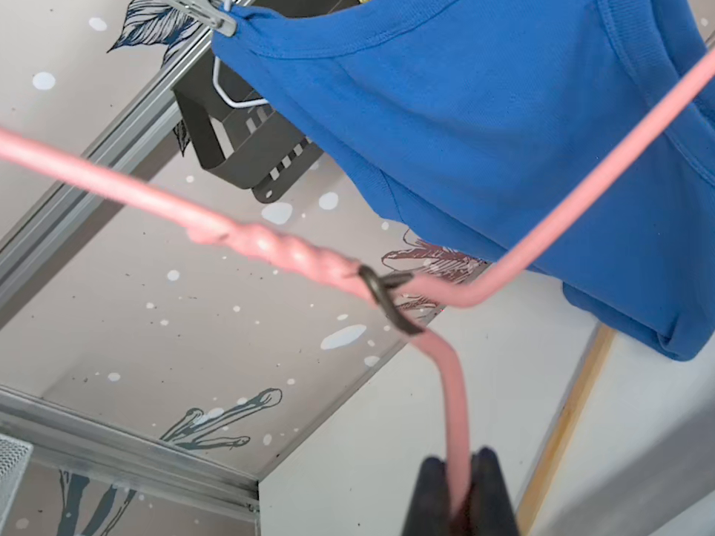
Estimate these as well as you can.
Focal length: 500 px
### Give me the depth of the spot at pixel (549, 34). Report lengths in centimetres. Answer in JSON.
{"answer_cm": 22.6}

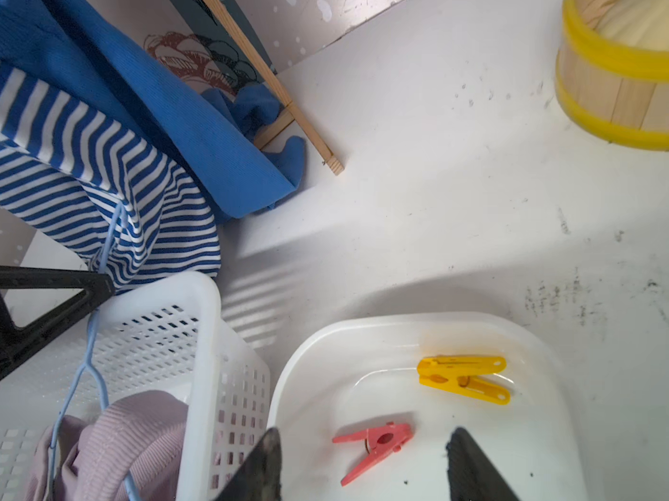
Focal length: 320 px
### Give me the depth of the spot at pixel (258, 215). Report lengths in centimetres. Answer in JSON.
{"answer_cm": 38.7}

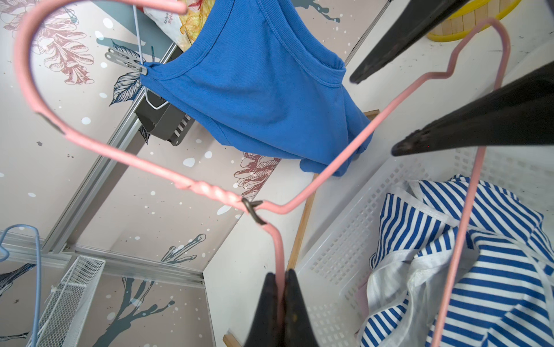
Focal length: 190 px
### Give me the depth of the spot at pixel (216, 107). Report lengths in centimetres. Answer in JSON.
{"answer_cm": 35.7}

